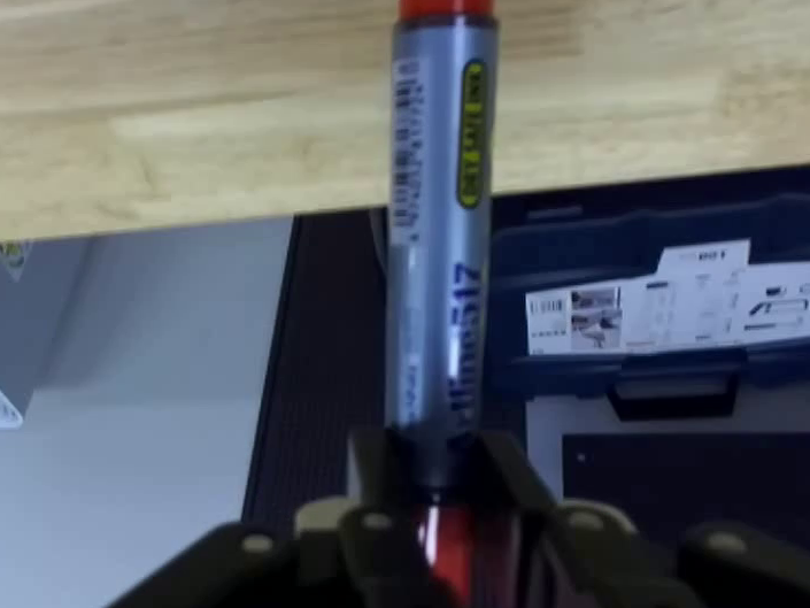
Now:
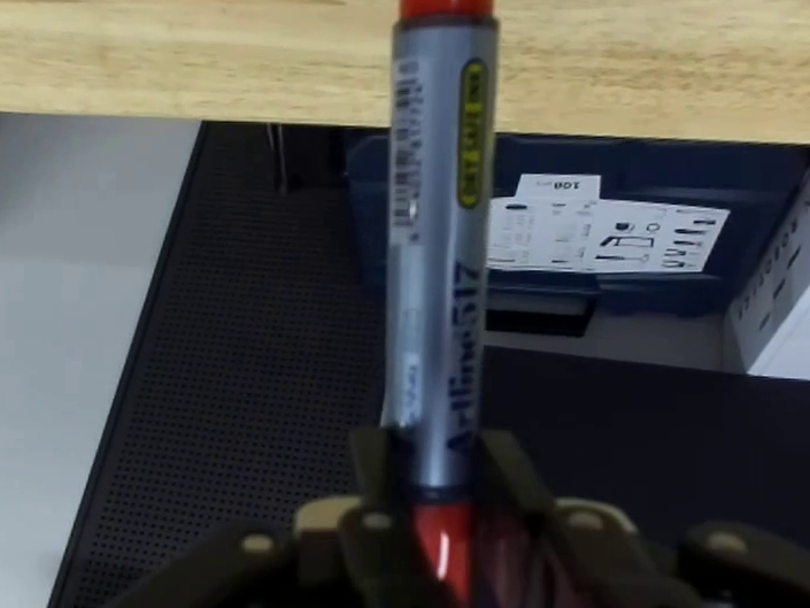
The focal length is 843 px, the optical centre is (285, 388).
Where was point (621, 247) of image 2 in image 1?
[771, 314]
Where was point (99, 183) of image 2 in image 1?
[194, 323]
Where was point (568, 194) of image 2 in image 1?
[713, 264]
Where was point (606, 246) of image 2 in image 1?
[755, 314]
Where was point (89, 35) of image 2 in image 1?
[294, 127]
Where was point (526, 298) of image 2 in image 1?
[667, 381]
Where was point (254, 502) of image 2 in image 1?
out of view
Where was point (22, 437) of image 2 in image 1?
hidden
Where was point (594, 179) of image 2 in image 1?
[742, 245]
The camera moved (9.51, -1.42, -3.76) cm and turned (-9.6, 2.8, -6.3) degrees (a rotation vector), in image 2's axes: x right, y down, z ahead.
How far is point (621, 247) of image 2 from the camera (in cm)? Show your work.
Match in image 1: (771, 314)
Lens distortion: small
With the camera's turn undone = (771, 314) rotated by (9.6, -2.8, 6.3) degrees = (741, 225)
Disparity in x = 741 - 621 = 120 px
Pixels from centre = 741 - 285 = 456 px
Depth = (focal length × move right - pixels from centre × move ahead) / disparity = (843 × 9.51 - 456 × (-3.76)) / 120 = (8016.93 - (-1714.56)) / 120 = 9731.49 / 120 = 81.1 cm
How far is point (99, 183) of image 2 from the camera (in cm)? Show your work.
Match in image 1: (194, 323)
Lens distortion: small
With the camera's turn undone = (194, 323) rotated by (9.6, -2.8, 6.3) degrees = (165, 165)
Disparity in x = 165 - 99 = 66 px
Pixels from centre = 165 - 285 = -120 px
Depth = (focal length × move right - pixels from centre × move ahead) / disparity = (843 × 9.51 - (-120) × (-3.76)) / 66 = (8016.93 - 451.2) / 66 = 7565.73 / 66 = 114.6 cm
